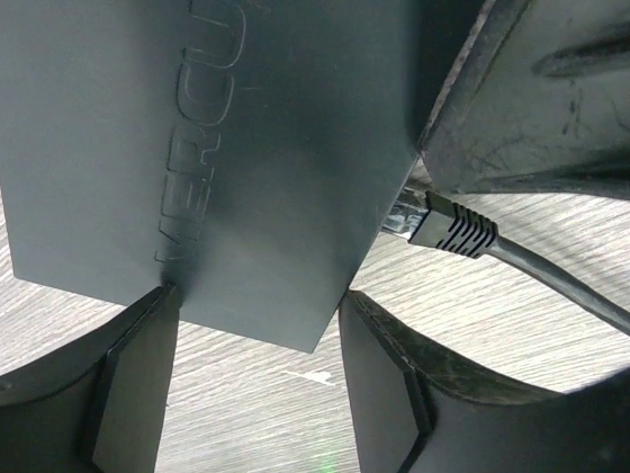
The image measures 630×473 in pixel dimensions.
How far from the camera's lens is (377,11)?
3.56 inches

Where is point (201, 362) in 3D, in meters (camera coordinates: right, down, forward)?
(-0.051, 0.056, 0.213)

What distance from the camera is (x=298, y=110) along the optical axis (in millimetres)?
104

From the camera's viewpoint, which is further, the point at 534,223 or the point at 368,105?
the point at 534,223

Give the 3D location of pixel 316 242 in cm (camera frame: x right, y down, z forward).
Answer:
(0.0, 0.2, 12.9)

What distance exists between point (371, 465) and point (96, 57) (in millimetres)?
102

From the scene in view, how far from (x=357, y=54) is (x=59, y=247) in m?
0.10

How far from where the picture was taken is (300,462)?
272 mm

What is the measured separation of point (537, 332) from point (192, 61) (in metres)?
0.16

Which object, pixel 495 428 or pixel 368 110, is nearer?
pixel 495 428

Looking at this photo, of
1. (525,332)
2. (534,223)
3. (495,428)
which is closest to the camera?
(495,428)

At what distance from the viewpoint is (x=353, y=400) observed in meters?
0.12

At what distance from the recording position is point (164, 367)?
122mm

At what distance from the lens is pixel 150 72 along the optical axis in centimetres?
9.9

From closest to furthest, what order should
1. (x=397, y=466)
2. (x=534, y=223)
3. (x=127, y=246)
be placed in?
(x=397, y=466), (x=127, y=246), (x=534, y=223)

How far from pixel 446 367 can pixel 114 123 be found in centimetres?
8.6

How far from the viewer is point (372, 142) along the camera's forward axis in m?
0.11

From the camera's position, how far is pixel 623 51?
71 millimetres

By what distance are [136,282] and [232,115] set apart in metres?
0.07

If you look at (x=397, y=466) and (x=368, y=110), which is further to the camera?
(x=368, y=110)

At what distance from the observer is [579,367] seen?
200mm

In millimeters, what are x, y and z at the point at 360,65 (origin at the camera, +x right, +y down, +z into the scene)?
(9, -34, 97)

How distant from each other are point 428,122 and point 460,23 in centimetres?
2.0
